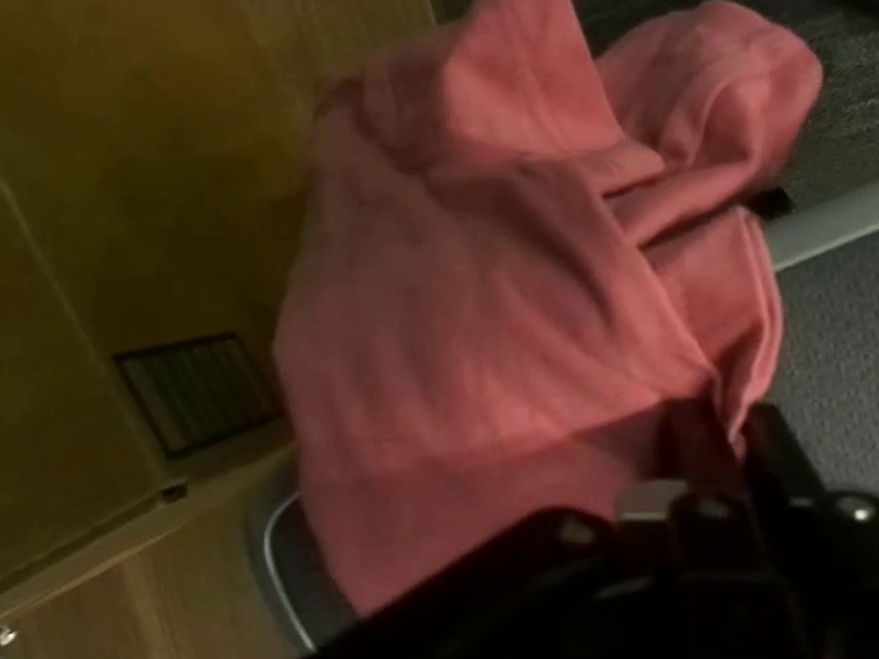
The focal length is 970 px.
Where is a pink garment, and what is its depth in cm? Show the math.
Pixel: (534, 293)
Edges: (303, 489), (773, 25)
Size in pixels = √((773 − 303)² + (489 − 25)²) = 660 px
Physical size ≈ 12.2 cm
Distance = focal length × physical size ÷ size in pixels = 970 × 12.2 ÷ 660 = 17.9 cm
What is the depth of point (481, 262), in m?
0.170
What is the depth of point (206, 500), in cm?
31.8
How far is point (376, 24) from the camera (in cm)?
54.2
